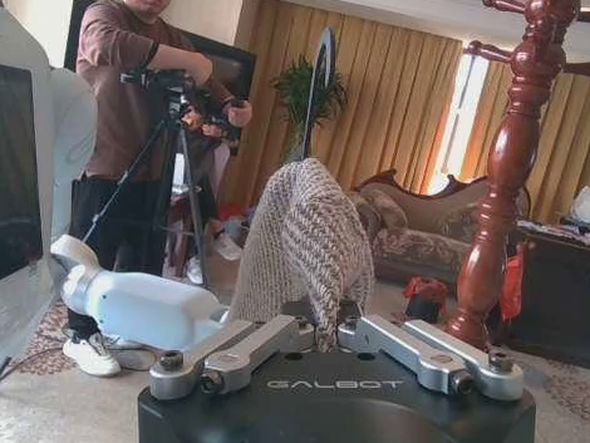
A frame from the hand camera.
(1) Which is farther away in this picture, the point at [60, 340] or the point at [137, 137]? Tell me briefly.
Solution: The point at [60, 340] is deeper.
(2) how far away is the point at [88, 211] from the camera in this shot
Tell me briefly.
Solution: I'd estimate 5.8 feet.
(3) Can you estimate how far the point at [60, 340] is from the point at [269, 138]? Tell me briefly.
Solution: Around 10.8 feet.
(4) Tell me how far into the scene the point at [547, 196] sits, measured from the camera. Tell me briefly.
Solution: It's roughly 16.1 feet from the lens.
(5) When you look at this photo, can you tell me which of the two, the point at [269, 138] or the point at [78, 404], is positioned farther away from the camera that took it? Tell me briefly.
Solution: The point at [269, 138] is further away.
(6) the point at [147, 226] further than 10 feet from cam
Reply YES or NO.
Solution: NO
